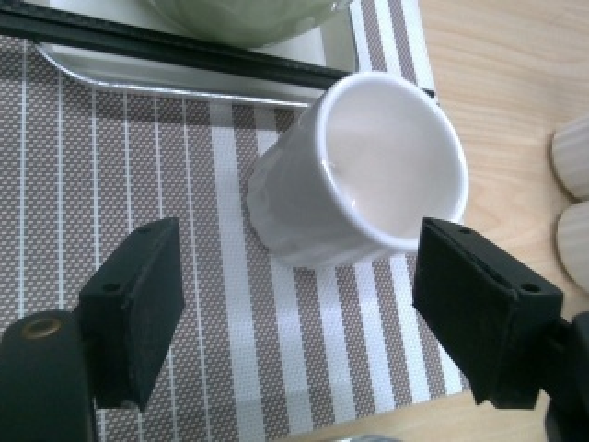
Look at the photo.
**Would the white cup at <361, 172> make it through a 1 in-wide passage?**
no

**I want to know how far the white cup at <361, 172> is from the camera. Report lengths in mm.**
185 mm

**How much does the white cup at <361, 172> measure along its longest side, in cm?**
8.6 cm

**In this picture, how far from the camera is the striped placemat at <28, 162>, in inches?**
6.0 in

